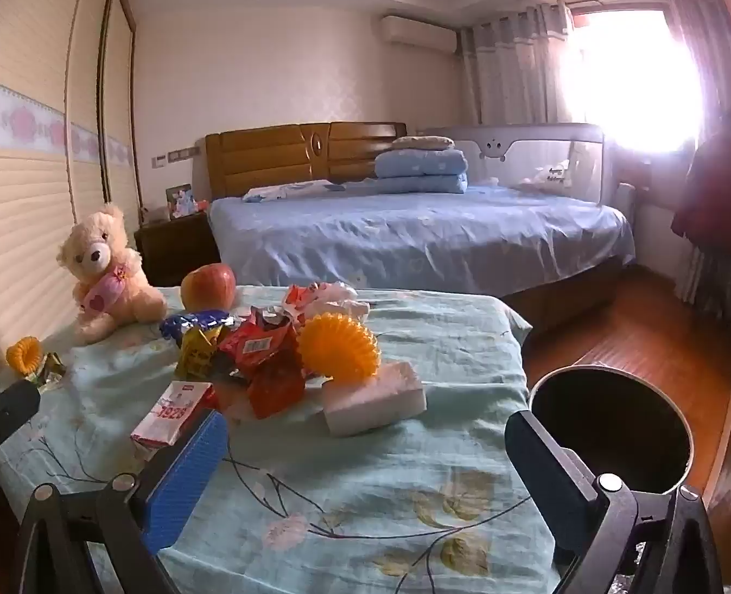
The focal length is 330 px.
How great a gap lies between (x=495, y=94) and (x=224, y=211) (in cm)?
261.2

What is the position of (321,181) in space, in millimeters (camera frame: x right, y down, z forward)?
(-318, -847, 2337)

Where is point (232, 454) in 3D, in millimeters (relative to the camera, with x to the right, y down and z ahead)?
(-107, 125, 233)

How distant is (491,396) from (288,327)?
0.19 metres

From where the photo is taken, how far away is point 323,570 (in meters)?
0.14

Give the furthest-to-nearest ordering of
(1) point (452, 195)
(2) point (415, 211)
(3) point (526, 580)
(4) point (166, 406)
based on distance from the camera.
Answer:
(1) point (452, 195) > (2) point (415, 211) > (4) point (166, 406) > (3) point (526, 580)

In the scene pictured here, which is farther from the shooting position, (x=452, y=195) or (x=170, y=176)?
(x=170, y=176)

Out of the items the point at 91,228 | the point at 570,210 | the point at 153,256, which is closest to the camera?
the point at 91,228

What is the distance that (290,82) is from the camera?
2.30m

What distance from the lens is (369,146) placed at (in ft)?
8.87

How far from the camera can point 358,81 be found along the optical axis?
8.363ft

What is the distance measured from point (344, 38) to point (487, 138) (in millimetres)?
1619

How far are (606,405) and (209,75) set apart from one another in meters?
2.94

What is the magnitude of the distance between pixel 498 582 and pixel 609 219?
158.1 cm

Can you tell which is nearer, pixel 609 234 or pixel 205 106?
pixel 609 234

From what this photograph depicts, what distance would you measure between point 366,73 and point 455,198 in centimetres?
191.4

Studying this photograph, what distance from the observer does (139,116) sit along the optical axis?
1.82 m

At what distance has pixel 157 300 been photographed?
479 mm

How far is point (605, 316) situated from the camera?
135.0 cm

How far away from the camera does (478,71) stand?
2604 millimetres

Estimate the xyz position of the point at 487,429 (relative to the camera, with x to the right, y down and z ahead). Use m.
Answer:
(0.098, 0.105, 0.240)

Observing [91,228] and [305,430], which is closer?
[305,430]

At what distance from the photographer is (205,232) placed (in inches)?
79.58
